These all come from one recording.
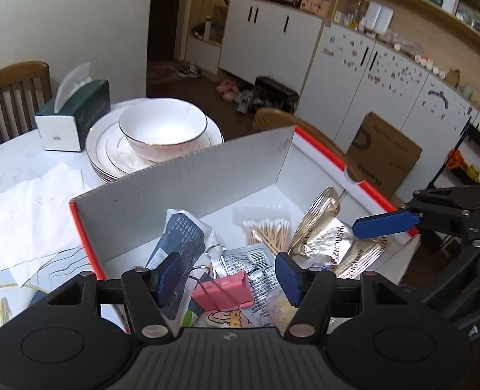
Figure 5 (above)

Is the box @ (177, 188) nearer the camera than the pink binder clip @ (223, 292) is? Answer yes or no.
No.
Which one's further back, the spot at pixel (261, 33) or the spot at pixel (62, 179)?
The spot at pixel (261, 33).
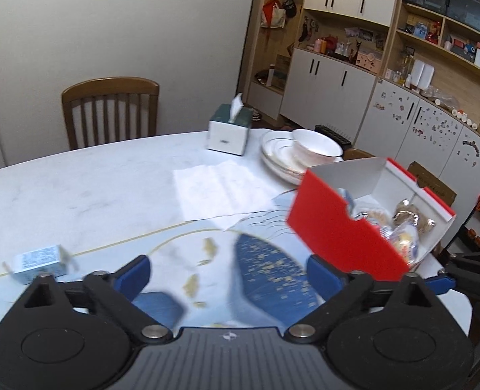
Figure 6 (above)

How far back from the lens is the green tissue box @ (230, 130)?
0.537 m.
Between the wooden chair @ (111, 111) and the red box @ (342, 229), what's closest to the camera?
The red box.
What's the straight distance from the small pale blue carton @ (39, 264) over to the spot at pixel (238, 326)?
0.253 m.
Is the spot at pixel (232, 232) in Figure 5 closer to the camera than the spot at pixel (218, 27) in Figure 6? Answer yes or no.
Yes.
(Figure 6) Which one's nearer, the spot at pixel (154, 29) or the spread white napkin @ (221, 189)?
The spread white napkin @ (221, 189).
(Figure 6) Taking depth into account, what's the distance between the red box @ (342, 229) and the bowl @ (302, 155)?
0.211 m.
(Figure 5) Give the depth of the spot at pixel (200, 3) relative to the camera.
2.205 m.
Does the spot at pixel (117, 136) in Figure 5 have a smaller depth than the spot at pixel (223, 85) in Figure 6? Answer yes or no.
Yes.
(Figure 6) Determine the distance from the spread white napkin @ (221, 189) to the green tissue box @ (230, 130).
0.155 m.
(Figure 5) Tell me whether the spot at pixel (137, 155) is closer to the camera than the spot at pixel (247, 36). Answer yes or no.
Yes.
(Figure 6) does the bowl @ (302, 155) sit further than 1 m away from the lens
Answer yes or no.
No.
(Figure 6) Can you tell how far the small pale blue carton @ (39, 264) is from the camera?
0.225 m.
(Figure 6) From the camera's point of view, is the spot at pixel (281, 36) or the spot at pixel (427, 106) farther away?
The spot at pixel (281, 36).
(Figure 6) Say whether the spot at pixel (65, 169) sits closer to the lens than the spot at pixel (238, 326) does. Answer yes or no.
No.
